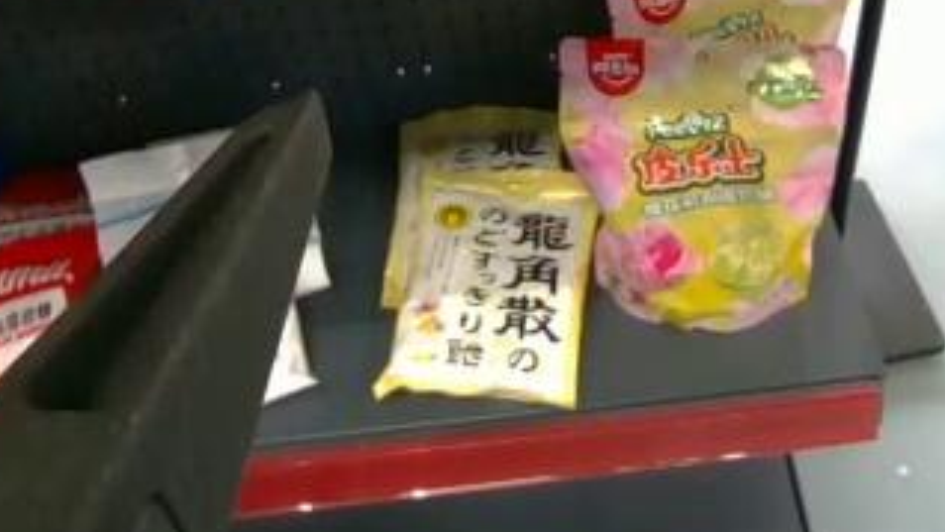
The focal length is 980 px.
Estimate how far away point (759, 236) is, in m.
0.63
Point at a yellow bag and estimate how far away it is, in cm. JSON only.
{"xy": [491, 248], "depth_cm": 69.9}
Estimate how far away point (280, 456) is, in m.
0.63
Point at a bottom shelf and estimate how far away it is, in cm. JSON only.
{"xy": [563, 426], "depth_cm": 63.6}
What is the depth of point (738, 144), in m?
0.59
